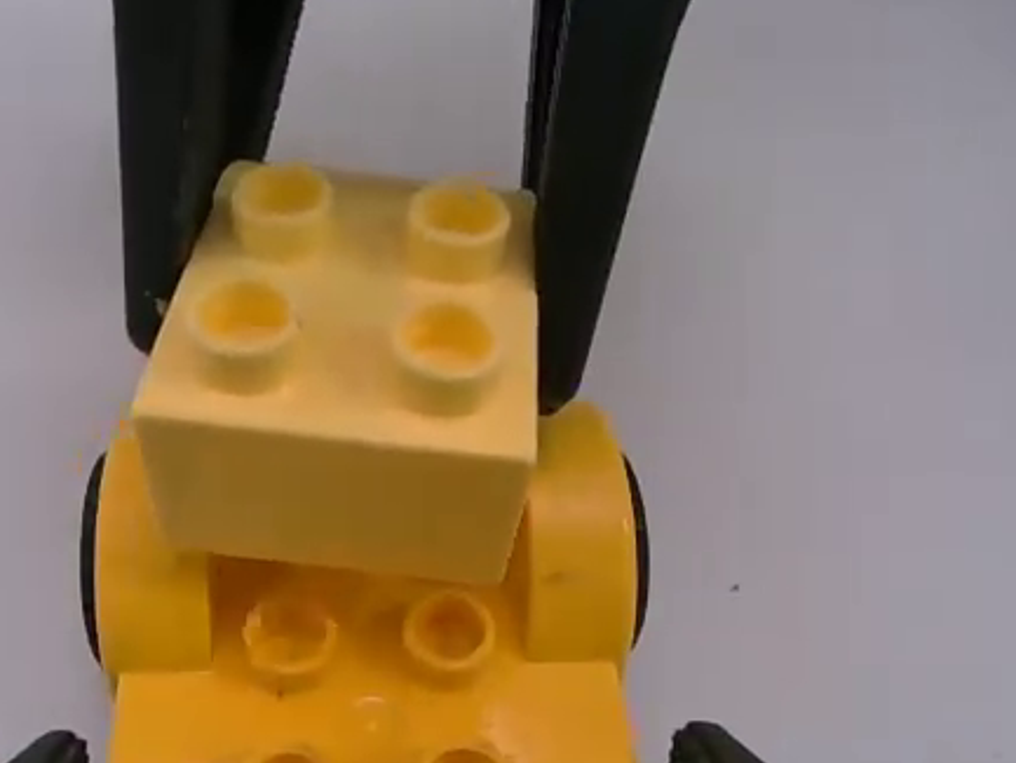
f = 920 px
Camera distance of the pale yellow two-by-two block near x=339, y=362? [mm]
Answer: roughly 78mm
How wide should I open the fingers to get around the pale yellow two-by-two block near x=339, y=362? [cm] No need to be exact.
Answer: roughly 3cm
